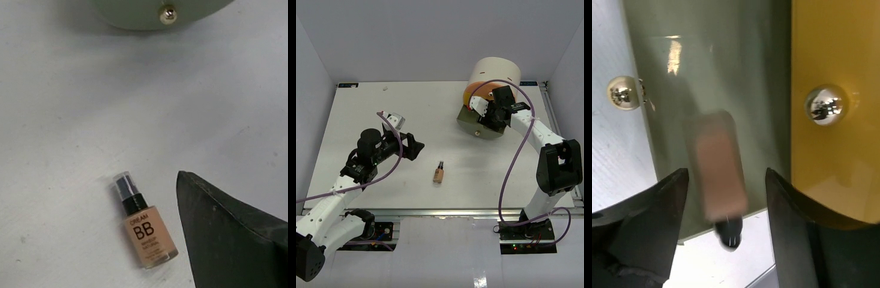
Query: How far is the beige bottle at (146, 232) displaced sideways from the gripper fingers?
a) 55 millimeters to the right
b) 55 millimeters to the left
Result: a
Query: In the direction the gripper is pointing, how far off is the beige bottle at (146, 232)?
a) 32 millimeters
b) 58 millimeters
Result: b
